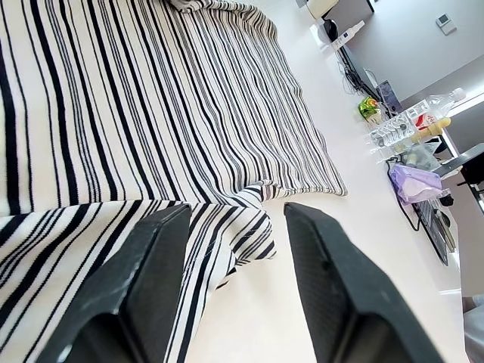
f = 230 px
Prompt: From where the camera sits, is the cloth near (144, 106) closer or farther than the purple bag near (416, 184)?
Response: closer

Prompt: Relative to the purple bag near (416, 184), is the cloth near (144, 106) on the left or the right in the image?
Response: left

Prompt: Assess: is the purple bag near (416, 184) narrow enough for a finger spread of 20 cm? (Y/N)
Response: Y.

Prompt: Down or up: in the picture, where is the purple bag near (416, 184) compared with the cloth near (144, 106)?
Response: down

